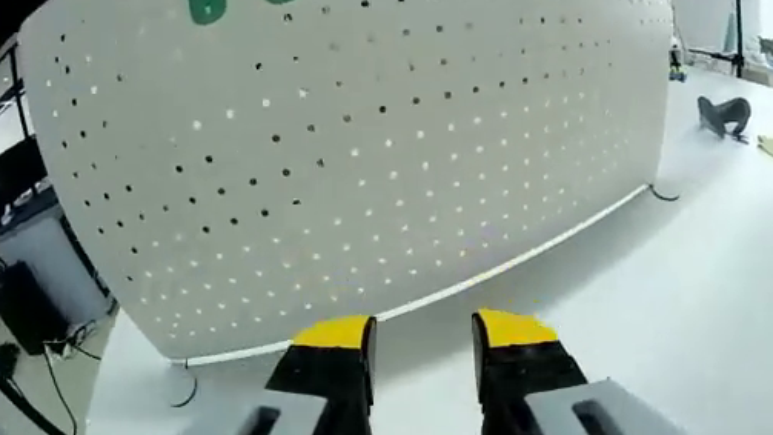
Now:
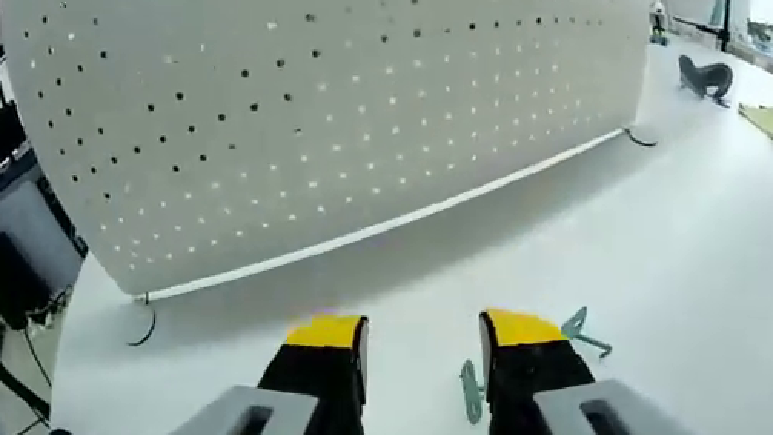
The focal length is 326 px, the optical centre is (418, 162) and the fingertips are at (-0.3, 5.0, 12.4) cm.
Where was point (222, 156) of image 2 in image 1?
[253, 219]
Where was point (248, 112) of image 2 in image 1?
[280, 178]
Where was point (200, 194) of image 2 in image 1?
[231, 255]
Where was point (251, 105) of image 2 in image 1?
[283, 170]
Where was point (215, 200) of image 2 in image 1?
[247, 262]
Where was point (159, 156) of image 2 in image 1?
[187, 215]
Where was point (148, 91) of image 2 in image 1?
[176, 153]
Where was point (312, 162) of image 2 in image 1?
[345, 226]
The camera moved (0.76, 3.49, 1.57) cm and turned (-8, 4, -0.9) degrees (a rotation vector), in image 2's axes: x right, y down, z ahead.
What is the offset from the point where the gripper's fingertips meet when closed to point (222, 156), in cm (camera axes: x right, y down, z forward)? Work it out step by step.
In image 1: (253, 219)
Lens distortion: too large to triangulate
Depth ≈ 21.2 cm
Right of the camera ≈ -14.7 cm
Down from the camera ≈ -0.5 cm
Offset = (right, down, depth) - fingertips = (-14.7, -0.5, 21.2) - (-0.3, 5.0, 12.4) = (-14.4, -5.5, 8.8) cm
Between the fingers? no
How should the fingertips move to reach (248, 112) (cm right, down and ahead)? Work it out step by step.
In image 1: (280, 178)
Lens distortion: too large to triangulate
Depth ≈ 20.7 cm
Right of the camera ≈ -12.1 cm
Down from the camera ≈ -3.6 cm
Offset = (right, down, depth) - fingertips = (-12.1, -3.6, 20.7) - (-0.3, 5.0, 12.4) = (-11.8, -8.6, 8.3) cm
Between the fingers? no
